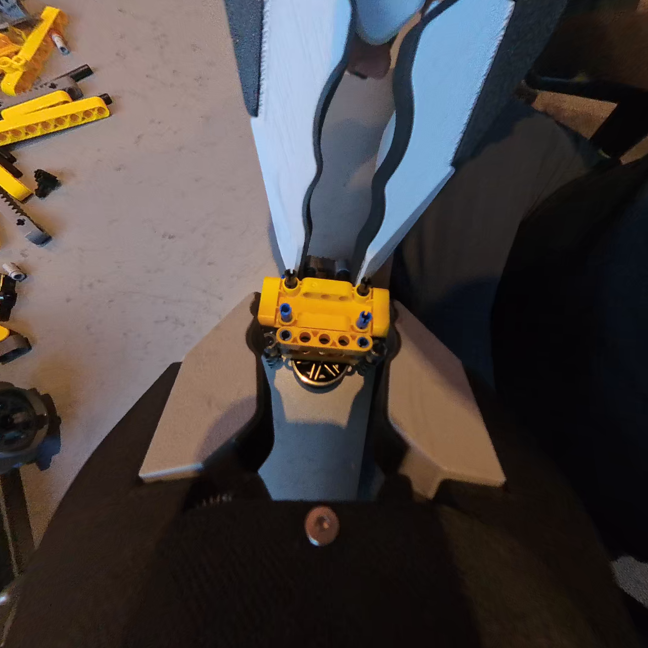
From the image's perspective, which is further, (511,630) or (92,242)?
(92,242)

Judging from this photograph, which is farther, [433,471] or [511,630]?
[433,471]

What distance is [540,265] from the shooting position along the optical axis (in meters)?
0.23

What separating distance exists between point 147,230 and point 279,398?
0.416ft

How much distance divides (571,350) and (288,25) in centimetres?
23.8

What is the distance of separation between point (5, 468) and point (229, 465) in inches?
5.08

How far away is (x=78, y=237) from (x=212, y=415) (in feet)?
0.54

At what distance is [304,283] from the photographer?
0.13 metres

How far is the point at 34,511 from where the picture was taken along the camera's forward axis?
0.14 metres

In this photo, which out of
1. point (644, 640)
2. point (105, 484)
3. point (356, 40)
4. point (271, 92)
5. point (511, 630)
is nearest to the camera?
point (511, 630)

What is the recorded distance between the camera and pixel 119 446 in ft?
0.22

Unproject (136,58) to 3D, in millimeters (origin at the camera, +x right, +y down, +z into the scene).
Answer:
(-127, -181, 197)

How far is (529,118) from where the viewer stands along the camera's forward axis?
0.29 m

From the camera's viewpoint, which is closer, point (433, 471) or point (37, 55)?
point (433, 471)

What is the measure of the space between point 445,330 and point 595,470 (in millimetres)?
142

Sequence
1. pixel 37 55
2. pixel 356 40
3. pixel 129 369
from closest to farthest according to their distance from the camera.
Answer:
1. pixel 356 40
2. pixel 129 369
3. pixel 37 55

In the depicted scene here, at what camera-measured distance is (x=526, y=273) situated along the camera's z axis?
0.803ft

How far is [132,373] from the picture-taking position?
15.4 cm

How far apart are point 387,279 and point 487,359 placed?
0.15 metres

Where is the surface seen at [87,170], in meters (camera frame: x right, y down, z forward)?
(-0.145, -0.094, 0.177)

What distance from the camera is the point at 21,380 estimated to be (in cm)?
15.0

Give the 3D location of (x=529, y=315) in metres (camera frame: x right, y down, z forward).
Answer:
(0.167, -0.007, 0.230)

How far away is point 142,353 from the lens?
0.515 ft
